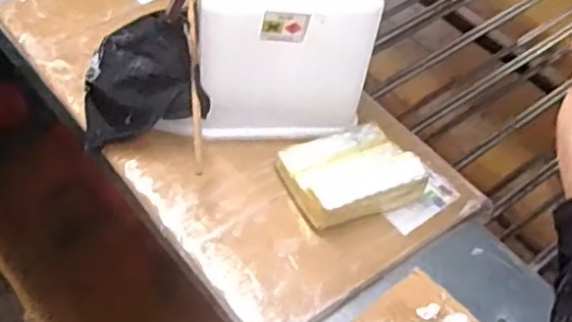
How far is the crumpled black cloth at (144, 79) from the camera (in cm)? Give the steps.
Edge pixels: (140, 17), (139, 137)
Physical span ≈ 11.6 cm
Span in the image = √((140 − 139)² + (137 − 17)²) = 120 px
Focal length ≈ 660 px
Depth = focal length × physical span ÷ span in the image = 660 × 11.6 ÷ 120 = 63.8 cm
